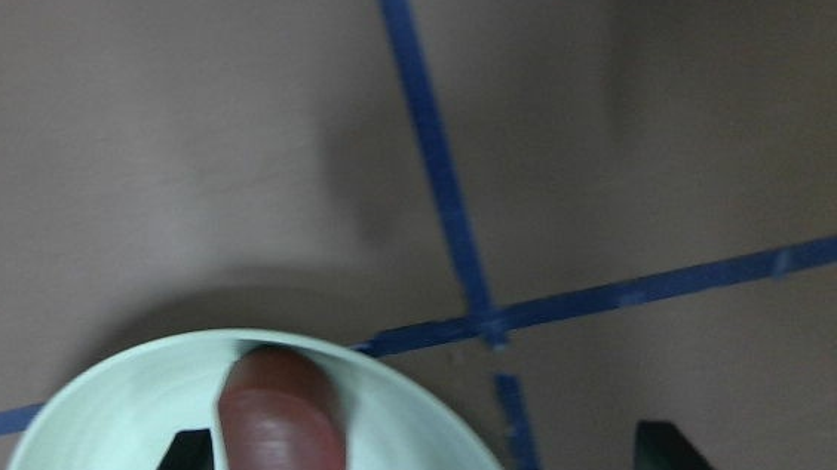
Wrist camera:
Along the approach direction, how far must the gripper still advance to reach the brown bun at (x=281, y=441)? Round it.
5 centimeters.
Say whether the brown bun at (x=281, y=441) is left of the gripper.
Yes.
